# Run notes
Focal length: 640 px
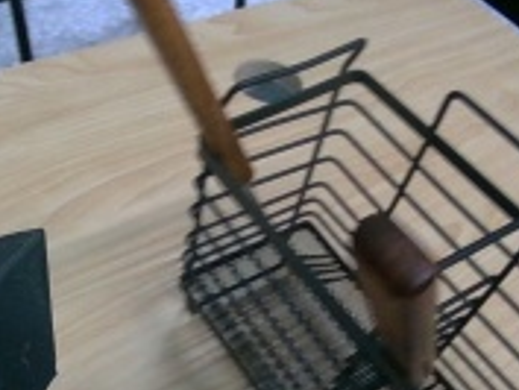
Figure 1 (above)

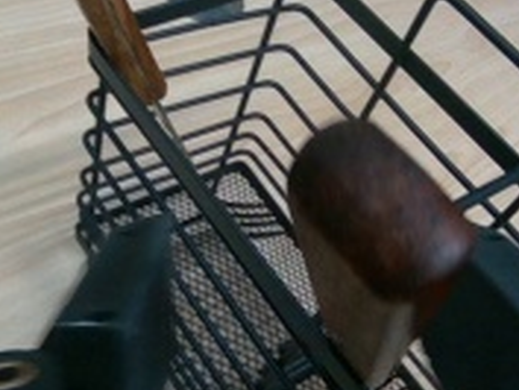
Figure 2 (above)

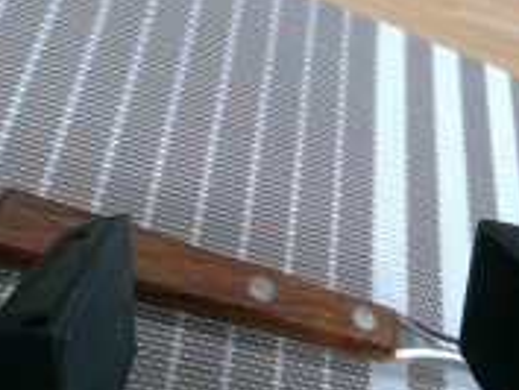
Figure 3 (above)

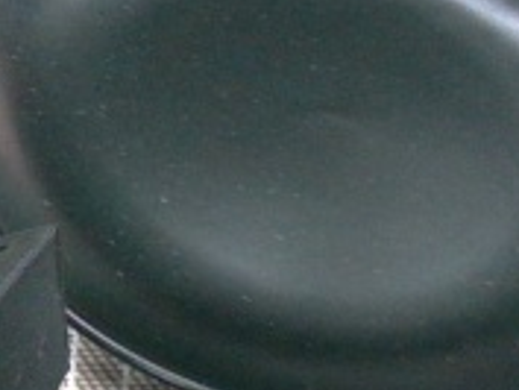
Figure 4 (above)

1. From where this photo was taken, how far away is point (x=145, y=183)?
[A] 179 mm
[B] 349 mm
A
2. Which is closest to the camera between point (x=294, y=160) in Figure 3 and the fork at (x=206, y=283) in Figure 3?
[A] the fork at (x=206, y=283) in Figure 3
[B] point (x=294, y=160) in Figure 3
A
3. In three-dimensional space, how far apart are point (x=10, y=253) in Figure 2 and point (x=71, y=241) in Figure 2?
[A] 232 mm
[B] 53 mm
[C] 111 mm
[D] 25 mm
D
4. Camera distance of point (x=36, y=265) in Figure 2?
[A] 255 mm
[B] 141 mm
A
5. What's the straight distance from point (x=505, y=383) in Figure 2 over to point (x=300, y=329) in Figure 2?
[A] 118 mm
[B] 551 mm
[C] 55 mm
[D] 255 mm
C
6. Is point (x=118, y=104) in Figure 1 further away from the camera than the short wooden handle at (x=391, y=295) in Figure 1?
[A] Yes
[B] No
A
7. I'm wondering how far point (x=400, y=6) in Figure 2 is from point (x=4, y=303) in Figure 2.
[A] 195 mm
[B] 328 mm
B
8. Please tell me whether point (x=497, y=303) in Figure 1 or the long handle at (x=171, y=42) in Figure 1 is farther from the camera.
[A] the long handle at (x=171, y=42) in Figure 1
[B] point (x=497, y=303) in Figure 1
B
